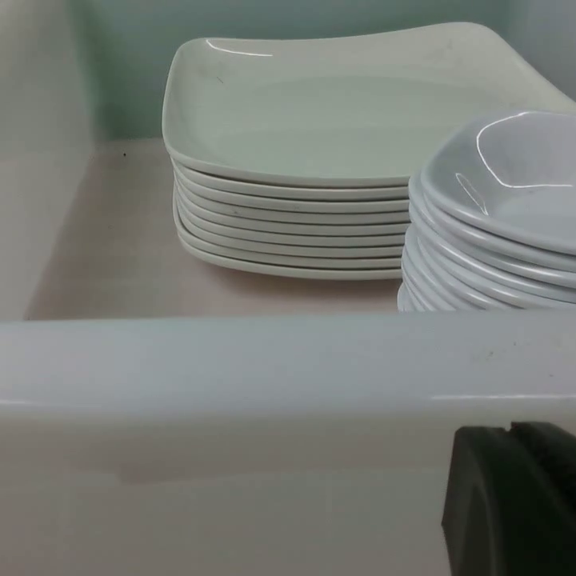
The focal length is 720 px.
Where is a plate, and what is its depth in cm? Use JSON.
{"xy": [327, 113], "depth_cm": 50.4}
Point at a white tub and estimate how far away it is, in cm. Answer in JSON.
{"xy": [121, 438], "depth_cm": 12.7}
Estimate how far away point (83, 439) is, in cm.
12.9
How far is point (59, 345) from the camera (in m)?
0.137
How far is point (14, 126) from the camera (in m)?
0.408
